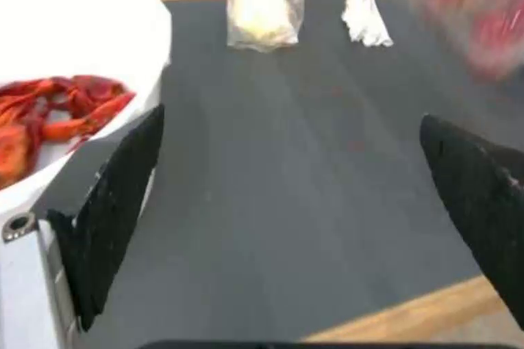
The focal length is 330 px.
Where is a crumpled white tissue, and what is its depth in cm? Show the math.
Position in the image: (366, 11)
Endpoints: (341, 16), (376, 7)
Size in the image = √((376 − 341)² + (16 − 7)²) = 36 px
True size ≈ 5.0 cm
Distance from the camera = focal length × true size ÷ size in the image = 330 × 5.0 ÷ 36 = 45.8 cm
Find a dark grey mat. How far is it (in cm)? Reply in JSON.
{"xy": [294, 152], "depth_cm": 30.3}
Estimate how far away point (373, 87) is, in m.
0.384
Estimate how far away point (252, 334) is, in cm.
20.0
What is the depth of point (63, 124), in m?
0.250
